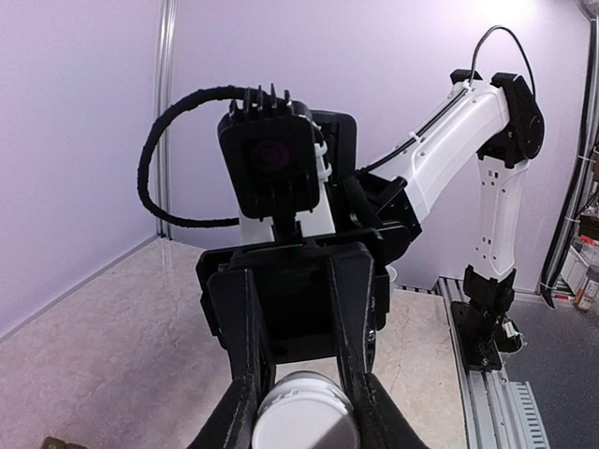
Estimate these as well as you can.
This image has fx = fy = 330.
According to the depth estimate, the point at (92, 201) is 0.60 meters from the camera.
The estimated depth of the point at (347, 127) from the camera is 0.24 meters.
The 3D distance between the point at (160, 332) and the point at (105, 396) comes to 0.15 meters.
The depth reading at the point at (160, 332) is 0.48 meters.
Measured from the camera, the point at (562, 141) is 0.56 meters away.
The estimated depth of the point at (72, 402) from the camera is 0.32 meters.
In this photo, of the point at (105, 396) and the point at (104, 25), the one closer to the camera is the point at (105, 396).
